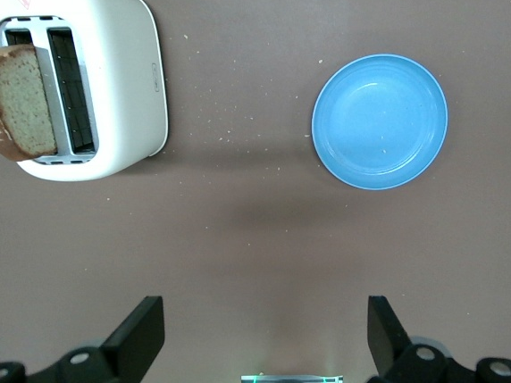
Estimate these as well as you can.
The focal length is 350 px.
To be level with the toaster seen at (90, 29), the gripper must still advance 0.20 meters.
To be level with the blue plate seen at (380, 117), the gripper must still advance 0.37 meters.
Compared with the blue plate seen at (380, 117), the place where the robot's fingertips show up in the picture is lower.
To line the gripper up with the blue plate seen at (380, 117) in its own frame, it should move 0.15 meters right and 0.11 meters up.
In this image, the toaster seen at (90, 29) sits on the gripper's left.
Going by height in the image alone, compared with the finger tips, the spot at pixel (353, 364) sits lower.
